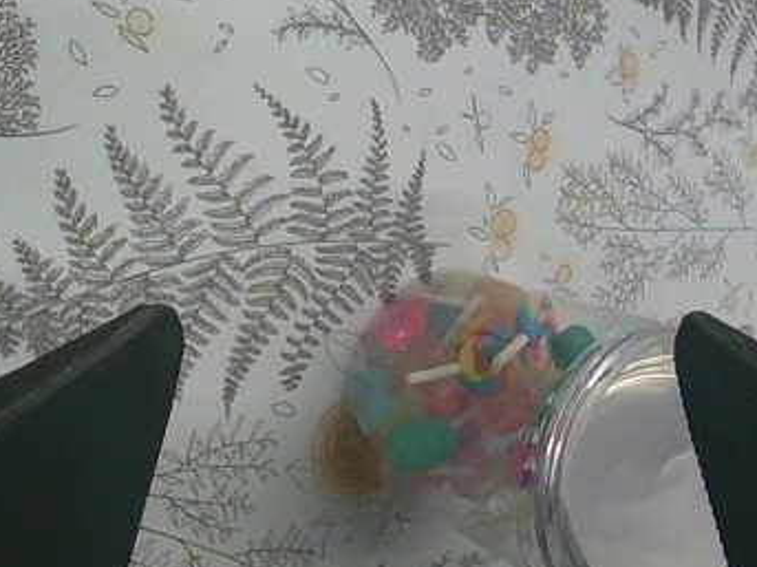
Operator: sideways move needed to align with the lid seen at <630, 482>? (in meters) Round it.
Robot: Estimate: 0.05m to the right.
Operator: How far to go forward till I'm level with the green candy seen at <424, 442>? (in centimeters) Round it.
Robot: 3cm more.
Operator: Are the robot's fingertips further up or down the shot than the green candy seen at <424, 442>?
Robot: The robot's fingertips are further up in the shot.
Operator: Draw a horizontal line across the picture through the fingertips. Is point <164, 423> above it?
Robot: No.
